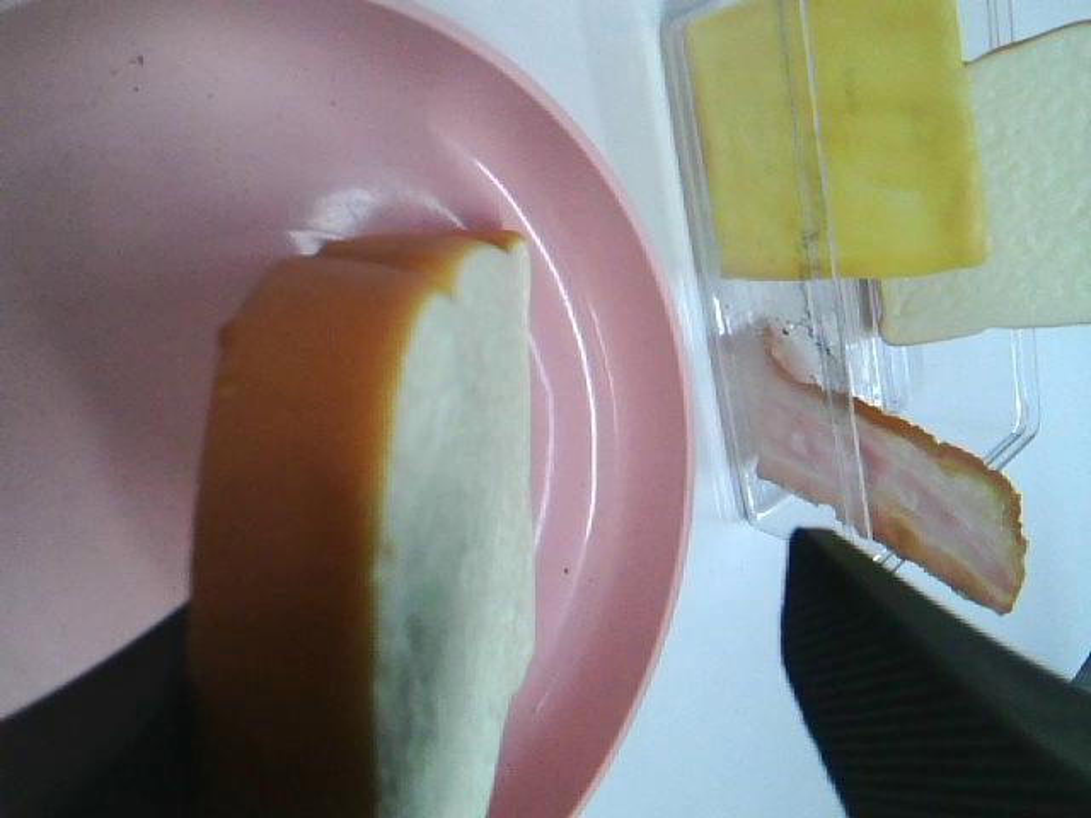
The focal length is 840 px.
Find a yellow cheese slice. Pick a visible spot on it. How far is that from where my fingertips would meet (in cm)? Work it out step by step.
Where the fingertips would meet: at (542, 592), depth: about 12.1 cm
Yellow cheese slice: at (892, 86), depth: about 21.2 cm
Ahead = object depth - fingertip depth = 21.2 - 12.1 = 9.1 cm
Right of the fingertips: about 8.8 cm
Down from the fingertips: about -10.3 cm
Total distance = sqrt(ahead^2 + right^2 + down^2) = sqrt(9.1^2 + 8.8^2 + (-10.3)^2) = 16.3 cm
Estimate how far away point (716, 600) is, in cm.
29.8
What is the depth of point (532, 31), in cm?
22.8
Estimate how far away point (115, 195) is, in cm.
16.0
